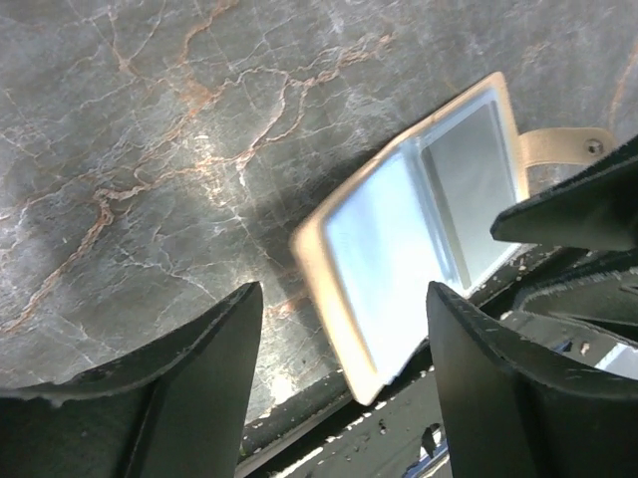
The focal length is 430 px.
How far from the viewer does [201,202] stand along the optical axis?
16.1 centimetres

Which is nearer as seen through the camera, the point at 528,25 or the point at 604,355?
the point at 528,25

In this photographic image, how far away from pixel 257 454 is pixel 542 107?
24.9 cm

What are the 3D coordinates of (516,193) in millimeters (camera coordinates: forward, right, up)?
(251, 119, 27)

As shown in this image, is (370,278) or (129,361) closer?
(129,361)

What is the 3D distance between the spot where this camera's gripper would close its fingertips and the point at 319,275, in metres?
0.042

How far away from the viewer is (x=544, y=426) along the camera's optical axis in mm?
60

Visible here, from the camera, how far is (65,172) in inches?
5.43

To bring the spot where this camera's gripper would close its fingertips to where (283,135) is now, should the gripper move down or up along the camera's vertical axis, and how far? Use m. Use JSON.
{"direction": "up", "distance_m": 0.060}

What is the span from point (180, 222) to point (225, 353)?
2.67 inches

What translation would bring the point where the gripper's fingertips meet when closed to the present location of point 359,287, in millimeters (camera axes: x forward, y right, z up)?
(51, 10, -3)

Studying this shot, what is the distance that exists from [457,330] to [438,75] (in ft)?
0.473

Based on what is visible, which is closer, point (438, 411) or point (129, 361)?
point (129, 361)

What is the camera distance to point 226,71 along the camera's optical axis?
0.156m

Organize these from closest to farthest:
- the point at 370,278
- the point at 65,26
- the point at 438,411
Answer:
the point at 65,26
the point at 370,278
the point at 438,411

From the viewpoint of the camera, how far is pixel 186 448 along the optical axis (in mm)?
82

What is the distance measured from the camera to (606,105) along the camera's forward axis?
0.289m

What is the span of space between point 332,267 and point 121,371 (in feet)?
0.397

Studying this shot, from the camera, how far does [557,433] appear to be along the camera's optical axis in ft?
0.184

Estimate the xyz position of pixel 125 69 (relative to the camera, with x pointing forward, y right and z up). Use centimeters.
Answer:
(14.0, -6.1, 5.4)

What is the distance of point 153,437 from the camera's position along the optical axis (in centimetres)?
6.8

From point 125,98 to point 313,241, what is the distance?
0.284 feet

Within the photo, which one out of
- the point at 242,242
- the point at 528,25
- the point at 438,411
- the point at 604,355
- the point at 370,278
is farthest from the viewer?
the point at 604,355

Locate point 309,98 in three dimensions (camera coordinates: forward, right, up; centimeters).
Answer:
(17.4, -0.4, 5.6)

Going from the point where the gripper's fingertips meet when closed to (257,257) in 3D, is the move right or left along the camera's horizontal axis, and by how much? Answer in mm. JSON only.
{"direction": "left", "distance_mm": 33}

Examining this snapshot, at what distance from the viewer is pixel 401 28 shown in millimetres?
189
